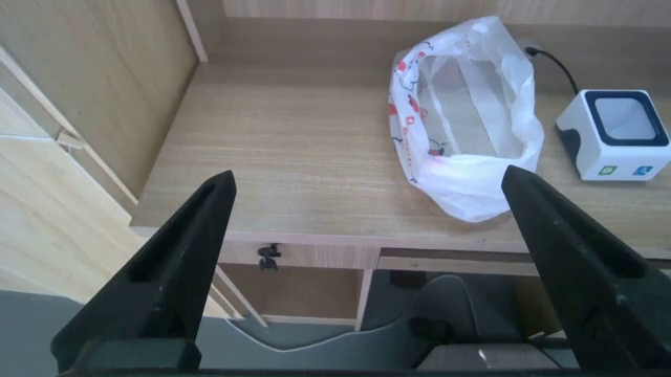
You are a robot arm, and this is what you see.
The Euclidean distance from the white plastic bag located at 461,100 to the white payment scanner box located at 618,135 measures 21.0 cm.
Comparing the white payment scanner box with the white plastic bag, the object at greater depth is the white plastic bag.
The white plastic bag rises 9.6 cm from the table.
